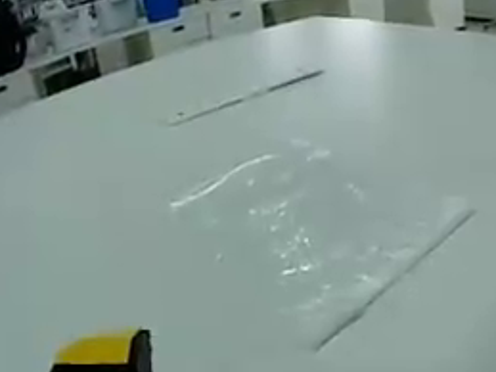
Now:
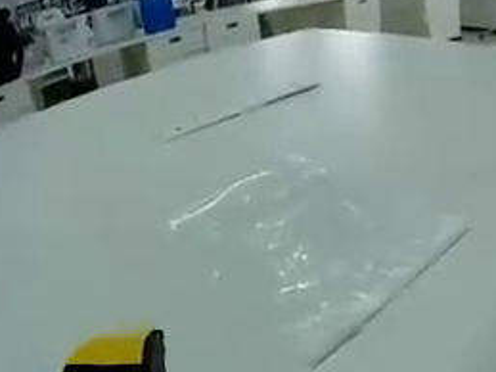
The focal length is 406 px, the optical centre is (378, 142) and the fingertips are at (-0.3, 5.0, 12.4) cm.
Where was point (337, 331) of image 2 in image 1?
[340, 314]
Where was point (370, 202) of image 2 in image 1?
[374, 186]
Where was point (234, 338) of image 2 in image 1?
[234, 321]
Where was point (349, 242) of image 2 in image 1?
[352, 225]
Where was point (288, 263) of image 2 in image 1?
[290, 246]
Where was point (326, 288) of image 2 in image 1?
[328, 271]
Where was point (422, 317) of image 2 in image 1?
[425, 299]
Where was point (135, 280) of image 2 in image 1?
[134, 266]
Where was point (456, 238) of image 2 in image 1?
[462, 220]
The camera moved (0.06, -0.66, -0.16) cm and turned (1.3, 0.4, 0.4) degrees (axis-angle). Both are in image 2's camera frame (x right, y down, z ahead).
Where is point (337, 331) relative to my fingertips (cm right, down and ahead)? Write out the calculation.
Match in image 1: (340, 314)
Lens distortion: too large to triangulate
Estimated depth ≈ 23.6 cm
Right of the camera ≈ -2.6 cm
Down from the camera ≈ 12.0 cm
Offset = (right, down, depth) − fingertips = (-2.6, 12.0, 23.6) − (-0.3, 5.0, 12.4) = (-2.3, 7.0, 11.2) cm
Between the fingers? no
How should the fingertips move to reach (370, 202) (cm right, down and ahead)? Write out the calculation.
Match in image 1: (374, 186)
Lens distortion: small
With the camera's turn undone = (374, 186) rotated by (-1.3, -0.4, -0.4) degrees = (371, 195)
Disparity in y = 195 − 202 = -7 px, too small to triangulate
Estimated depth ≈ 37.4 cm
Right of the camera = (x − centre x) × depth / focal length = (370 − 378) × 37.4 / 406 = -0.7 cm
Down from the camera = (y − centre y) × depth / focal length = (202 − 142) × 37.4 / 406 = 5.5 cm
Offset = (right, down, depth) − fingertips = (-0.7, 5.5, 37.4) − (-0.3, 5.0, 12.4) = (-0.4, 0.5, 25.0) cm
Between the fingers? no
